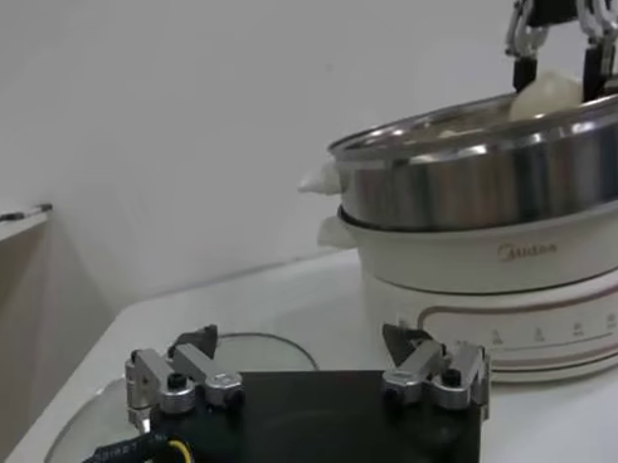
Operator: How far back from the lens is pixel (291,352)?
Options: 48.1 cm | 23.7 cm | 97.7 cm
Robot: 48.1 cm
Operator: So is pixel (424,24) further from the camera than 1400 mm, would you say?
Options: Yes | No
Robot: No
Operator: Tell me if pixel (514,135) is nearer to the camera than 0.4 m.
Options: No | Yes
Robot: Yes
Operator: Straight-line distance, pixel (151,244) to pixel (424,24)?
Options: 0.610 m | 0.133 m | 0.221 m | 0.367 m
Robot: 0.610 m
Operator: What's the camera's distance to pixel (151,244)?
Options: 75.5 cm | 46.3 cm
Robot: 75.5 cm
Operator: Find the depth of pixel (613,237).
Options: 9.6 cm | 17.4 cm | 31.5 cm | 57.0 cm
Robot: 31.5 cm
